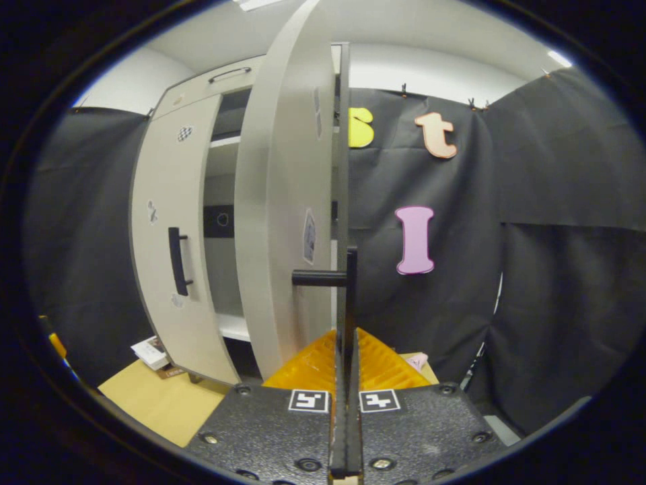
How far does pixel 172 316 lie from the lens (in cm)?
40.7

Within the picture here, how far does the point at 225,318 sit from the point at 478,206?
1.118 meters

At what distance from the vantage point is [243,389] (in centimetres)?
6.3

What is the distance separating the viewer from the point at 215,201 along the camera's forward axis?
2.304 feet

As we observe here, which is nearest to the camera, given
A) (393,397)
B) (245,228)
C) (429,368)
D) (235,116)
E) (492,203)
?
(393,397)

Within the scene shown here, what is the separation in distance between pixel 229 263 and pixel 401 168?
0.819 meters

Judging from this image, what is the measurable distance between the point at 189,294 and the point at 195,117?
44.1 cm

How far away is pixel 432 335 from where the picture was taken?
87.4 cm

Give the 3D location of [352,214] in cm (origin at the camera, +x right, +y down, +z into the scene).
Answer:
(12.3, -13.2, 88.2)

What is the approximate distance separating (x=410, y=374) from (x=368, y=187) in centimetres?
87.1

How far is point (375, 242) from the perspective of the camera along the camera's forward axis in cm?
88.0

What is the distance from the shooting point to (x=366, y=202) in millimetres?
873

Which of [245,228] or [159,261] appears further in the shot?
[159,261]

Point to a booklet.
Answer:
[149,352]

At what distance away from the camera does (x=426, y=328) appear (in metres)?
0.877

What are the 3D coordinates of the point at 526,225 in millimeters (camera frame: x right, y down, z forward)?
(854, -89, 604)

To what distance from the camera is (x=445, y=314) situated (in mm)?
857

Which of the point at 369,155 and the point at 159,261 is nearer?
the point at 159,261
